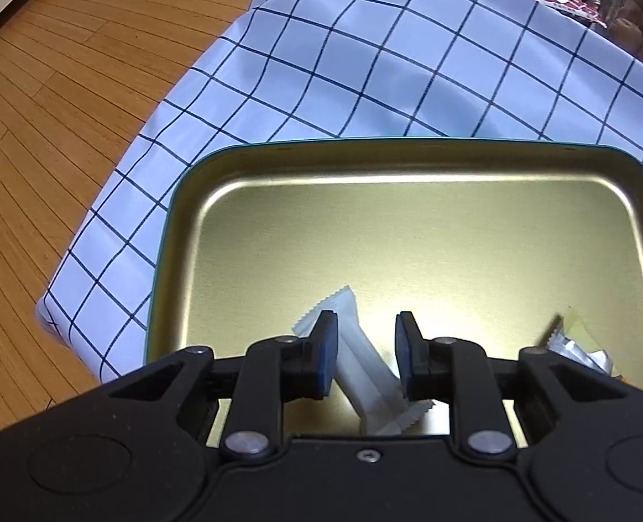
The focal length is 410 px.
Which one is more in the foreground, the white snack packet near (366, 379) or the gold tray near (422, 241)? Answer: white snack packet
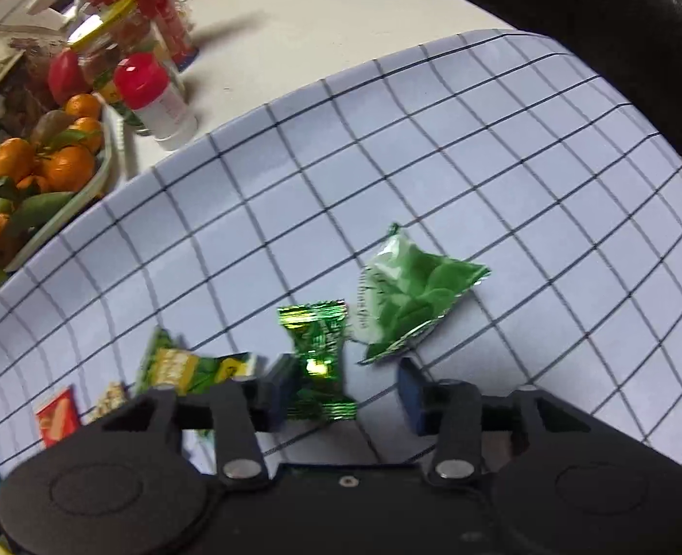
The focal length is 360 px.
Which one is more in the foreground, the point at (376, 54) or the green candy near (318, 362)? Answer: green candy near (318, 362)
